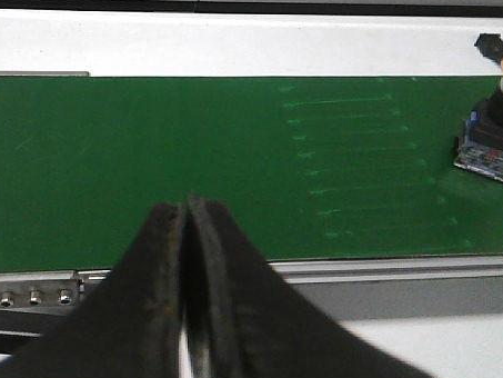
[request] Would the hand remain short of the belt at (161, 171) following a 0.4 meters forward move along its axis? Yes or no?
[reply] No.
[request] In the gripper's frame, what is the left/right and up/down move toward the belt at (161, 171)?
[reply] Left by 0.010 meters and down by 0.077 meters.
